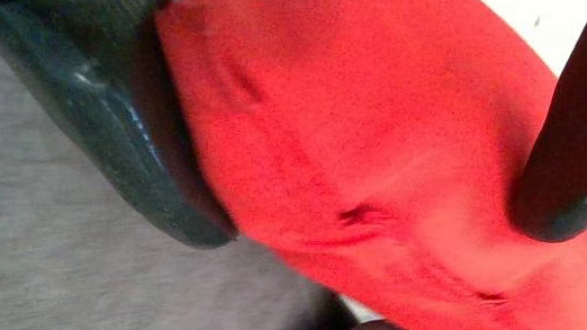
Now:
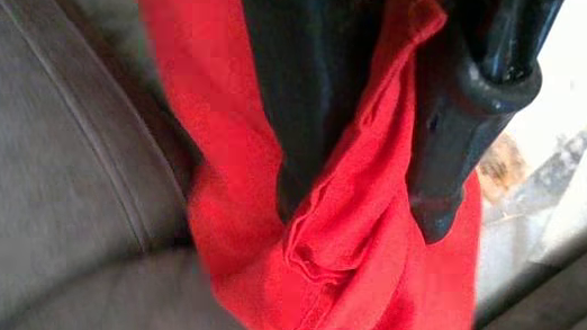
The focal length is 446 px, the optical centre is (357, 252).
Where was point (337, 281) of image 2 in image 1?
moved
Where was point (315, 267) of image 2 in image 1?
moved
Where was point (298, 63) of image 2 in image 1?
moved
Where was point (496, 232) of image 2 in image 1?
hidden
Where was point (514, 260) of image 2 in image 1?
hidden
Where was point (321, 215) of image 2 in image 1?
moved
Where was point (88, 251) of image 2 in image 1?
out of view
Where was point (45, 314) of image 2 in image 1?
out of view
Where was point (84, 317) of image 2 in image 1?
out of view
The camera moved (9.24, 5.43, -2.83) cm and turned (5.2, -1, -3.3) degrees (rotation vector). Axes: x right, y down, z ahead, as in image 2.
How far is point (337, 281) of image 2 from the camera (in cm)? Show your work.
Same point in image 1: it moved, so can't triangulate
Estimated depth ≈ 7.0 cm
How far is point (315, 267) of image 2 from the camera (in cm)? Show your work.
Same point in image 1: it moved, so can't triangulate
Estimated depth ≈ 6.8 cm
